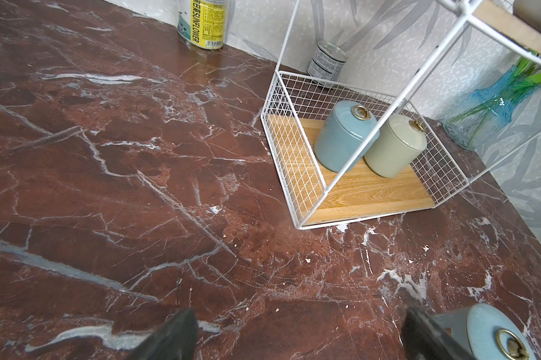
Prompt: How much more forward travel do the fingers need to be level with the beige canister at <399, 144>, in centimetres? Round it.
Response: 28 cm

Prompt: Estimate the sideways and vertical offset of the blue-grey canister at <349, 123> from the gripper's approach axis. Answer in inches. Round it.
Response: right by 3 in and up by 1 in

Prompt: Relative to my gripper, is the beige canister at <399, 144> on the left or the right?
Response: right

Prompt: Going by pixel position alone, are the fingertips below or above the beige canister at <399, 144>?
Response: below

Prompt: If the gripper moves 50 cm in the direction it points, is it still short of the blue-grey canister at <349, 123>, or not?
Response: no

